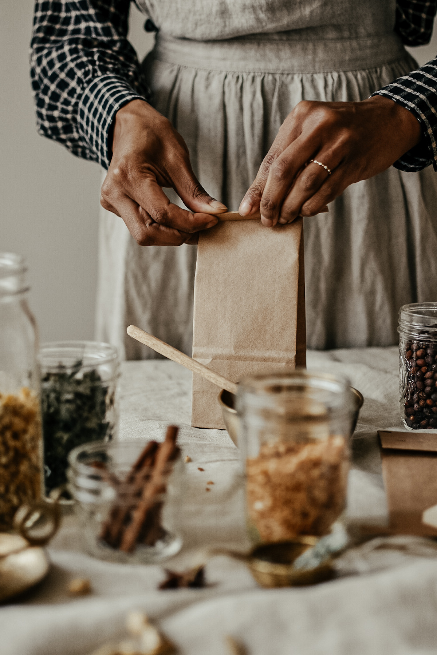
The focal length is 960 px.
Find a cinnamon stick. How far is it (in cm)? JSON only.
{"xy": [151, 491], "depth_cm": 63.6}
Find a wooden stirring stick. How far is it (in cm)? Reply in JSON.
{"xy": [180, 358], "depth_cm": 86.9}
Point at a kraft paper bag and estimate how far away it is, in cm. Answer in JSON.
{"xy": [246, 307], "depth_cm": 91.6}
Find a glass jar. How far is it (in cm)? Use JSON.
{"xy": [294, 452], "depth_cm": 63.9}
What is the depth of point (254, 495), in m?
0.644
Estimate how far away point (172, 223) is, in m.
0.924
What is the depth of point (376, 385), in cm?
103.8
